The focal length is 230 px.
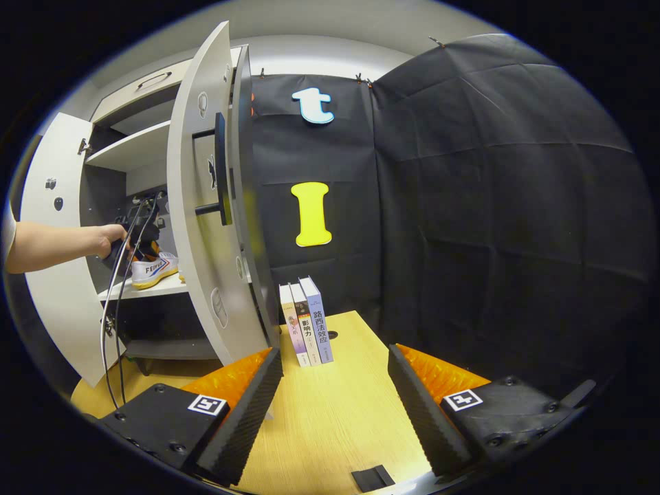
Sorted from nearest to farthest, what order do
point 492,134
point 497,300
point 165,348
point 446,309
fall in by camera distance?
1. point 165,348
2. point 492,134
3. point 497,300
4. point 446,309

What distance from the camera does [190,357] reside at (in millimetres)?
413

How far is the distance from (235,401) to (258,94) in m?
1.220

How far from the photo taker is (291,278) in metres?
0.970

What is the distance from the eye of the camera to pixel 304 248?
0.979 m

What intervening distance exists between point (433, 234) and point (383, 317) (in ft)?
2.081

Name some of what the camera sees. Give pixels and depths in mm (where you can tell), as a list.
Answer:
- wooden table (336, 426)
- white shoe (154, 269): 434 mm

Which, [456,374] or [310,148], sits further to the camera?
[310,148]

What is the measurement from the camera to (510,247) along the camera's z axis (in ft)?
1.742

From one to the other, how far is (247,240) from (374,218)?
78.6 centimetres

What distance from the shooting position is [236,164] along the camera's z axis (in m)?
0.401

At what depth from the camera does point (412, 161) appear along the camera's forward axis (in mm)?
850

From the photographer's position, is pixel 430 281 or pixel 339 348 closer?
pixel 339 348

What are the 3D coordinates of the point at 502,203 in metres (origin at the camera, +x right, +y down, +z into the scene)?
(0.555, -0.165, 0.534)

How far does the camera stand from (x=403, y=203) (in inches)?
37.23

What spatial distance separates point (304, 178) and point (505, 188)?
0.806 meters

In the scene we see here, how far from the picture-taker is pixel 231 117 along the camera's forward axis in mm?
373

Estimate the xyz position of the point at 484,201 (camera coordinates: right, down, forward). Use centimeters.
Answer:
(52.4, -18.3, 59.7)
